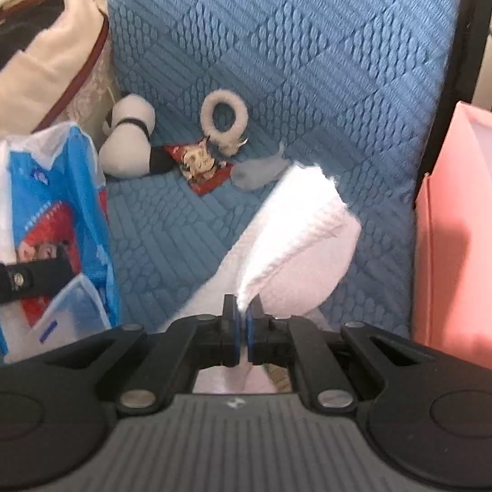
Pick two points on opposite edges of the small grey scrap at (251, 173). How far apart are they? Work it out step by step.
Real size: about 6.2 cm
Edges: (232, 182), (286, 158)
Size in the image = sqrt((286 - 232)^2 + (182 - 158)^2) = 59 px
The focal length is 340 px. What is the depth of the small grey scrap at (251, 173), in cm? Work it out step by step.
Depth = focal length * real size / size in the image = 340 * 6.2 / 59 = 35.7 cm
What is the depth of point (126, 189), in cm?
33.0
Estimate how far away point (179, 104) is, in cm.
36.9
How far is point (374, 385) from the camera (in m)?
0.062
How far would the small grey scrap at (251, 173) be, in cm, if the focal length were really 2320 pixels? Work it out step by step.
Depth = focal length * real size / size in the image = 2320 * 6.2 / 59 = 243.8 cm
